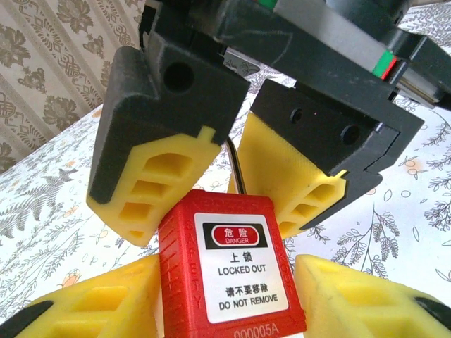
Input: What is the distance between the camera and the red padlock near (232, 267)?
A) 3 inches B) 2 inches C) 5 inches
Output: A
